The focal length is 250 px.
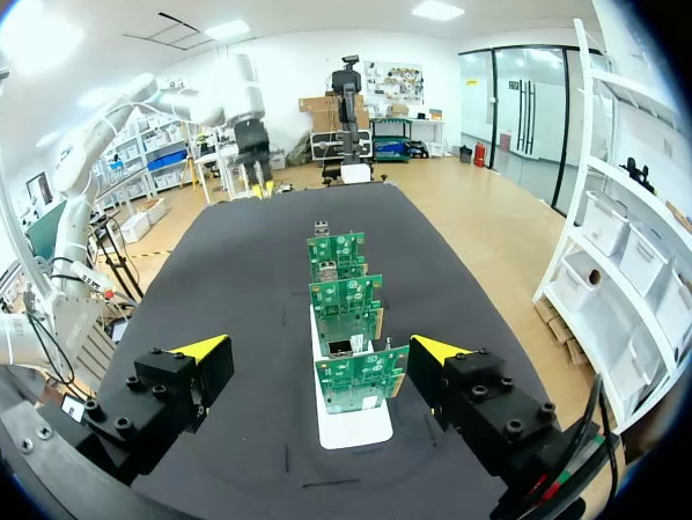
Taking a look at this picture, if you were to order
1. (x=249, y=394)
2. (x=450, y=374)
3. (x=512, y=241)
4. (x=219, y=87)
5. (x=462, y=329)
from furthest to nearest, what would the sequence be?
(x=512, y=241)
(x=219, y=87)
(x=462, y=329)
(x=249, y=394)
(x=450, y=374)

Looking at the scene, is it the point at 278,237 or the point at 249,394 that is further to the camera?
the point at 278,237

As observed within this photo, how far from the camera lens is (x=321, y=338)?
26.0 cm

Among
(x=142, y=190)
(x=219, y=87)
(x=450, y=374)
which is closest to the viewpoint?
(x=450, y=374)

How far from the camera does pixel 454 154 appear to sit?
4.278 m

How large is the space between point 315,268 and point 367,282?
92 millimetres

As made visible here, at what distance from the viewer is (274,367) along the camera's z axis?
11.57 inches

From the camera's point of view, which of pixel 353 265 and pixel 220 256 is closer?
pixel 353 265

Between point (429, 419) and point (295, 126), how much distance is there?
4.377 meters

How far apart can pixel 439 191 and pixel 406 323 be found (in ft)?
9.010

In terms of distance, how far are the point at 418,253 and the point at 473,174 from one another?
11.903 ft

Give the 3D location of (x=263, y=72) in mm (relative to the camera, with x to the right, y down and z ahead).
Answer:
(-1338, -3173, 3059)

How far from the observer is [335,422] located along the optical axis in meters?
0.230

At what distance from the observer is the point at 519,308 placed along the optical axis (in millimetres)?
1232

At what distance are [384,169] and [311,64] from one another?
227.5 centimetres

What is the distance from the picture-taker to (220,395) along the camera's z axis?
0.250 meters

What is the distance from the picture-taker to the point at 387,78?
11.387ft

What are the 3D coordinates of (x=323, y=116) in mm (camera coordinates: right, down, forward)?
(-329, -2286, 3414)

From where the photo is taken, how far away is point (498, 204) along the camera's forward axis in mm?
2423

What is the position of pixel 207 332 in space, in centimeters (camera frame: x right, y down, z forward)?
(-22.0, 11.9, 33.7)

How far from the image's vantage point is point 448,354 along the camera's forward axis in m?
0.084

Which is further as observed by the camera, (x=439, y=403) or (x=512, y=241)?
(x=512, y=241)

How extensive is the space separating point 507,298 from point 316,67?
4237 millimetres
